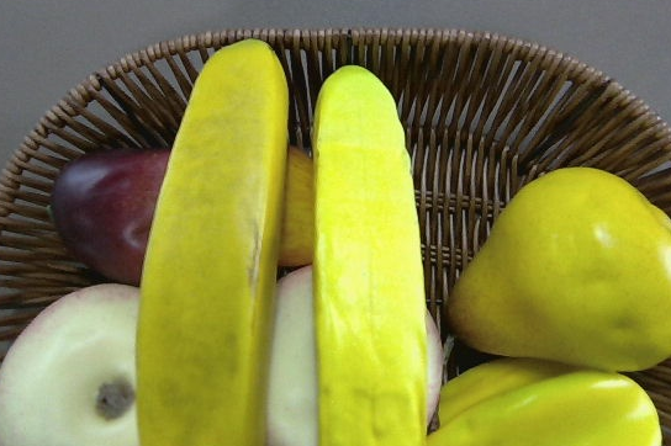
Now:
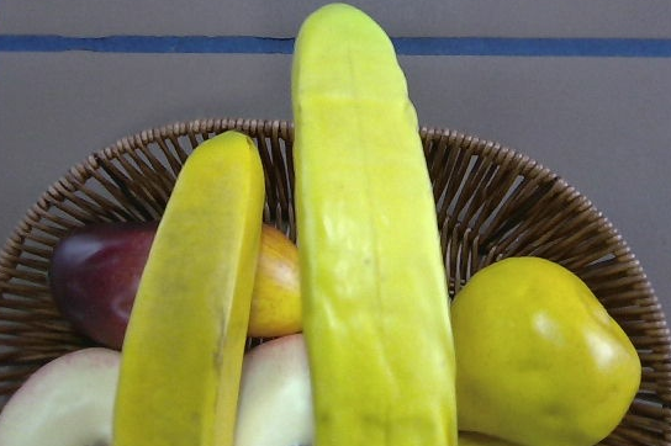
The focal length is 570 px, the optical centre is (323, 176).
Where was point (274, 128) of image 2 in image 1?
[295, 38]
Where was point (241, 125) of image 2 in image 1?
[258, 34]
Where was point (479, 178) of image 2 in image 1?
[521, 86]
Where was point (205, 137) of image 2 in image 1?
[218, 49]
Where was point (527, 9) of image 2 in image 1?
out of view
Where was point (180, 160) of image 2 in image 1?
[190, 79]
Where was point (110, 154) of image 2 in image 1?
[114, 73]
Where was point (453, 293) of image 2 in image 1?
[491, 217]
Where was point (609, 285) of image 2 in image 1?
[668, 195]
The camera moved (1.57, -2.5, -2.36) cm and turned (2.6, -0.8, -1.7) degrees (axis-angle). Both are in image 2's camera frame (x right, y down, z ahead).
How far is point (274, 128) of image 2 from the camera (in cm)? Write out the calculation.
Match in image 1: (295, 38)
Lens distortion: small
With the camera's turn undone = (295, 38) rotated by (-2.6, 0.8, 1.7) degrees = (307, 65)
Disparity in y = 65 − 128 = -63 px
Pixels from centre = 65 − 176 = -111 px
Depth = (focal length × move down − pixels from centre × move ahead) ÷ disparity = (570 × (-2.5) − (-111) × (-2.36)) ÷ (-63) = (-1425 − 261.96) ÷ (-63) = -1686.96 ÷ (-63) = 26.8 cm
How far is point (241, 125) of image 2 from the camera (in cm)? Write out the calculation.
Match in image 1: (258, 34)
Lens distortion: small
With the camera's turn undone = (258, 34) rotated by (-2.6, 0.8, 1.7) degrees = (270, 60)
Disparity in y = 60 − 125 = -65 px
Pixels from centre = 60 − 176 = -116 px
Depth = (focal length × move down − pixels from centre × move ahead) ÷ disparity = (570 × (-2.5) − (-116) × (-2.36)) ÷ (-65) = (-1425 − 273.76) ÷ (-65) = -1698.76 ÷ (-65) = 26.1 cm
